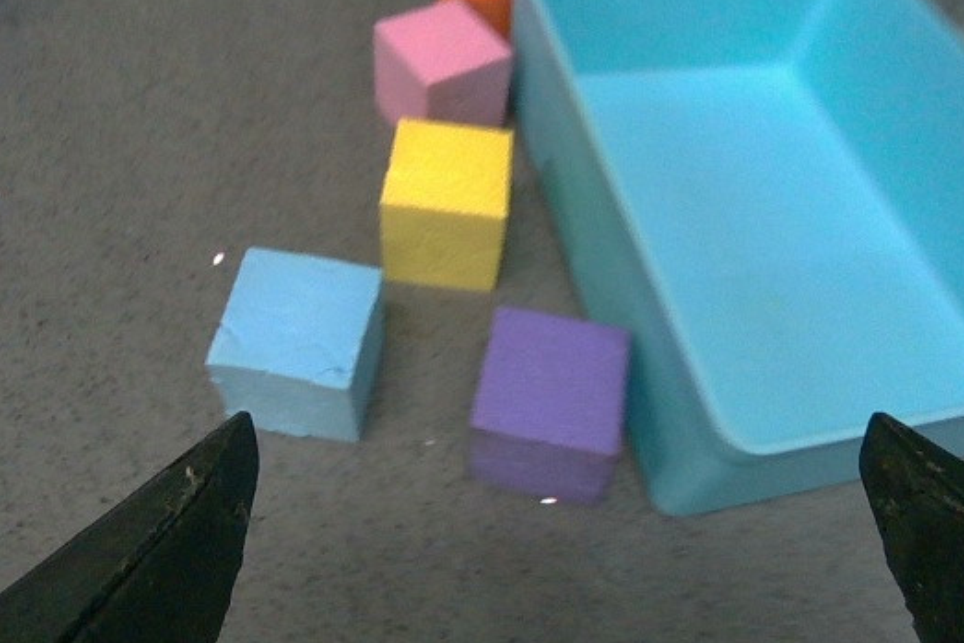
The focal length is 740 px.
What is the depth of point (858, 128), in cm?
48.6
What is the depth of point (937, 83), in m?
0.423
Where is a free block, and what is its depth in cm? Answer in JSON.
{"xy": [297, 338], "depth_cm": 29.8}
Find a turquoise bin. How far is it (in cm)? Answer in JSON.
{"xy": [819, 212], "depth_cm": 45.5}
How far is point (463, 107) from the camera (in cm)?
43.1
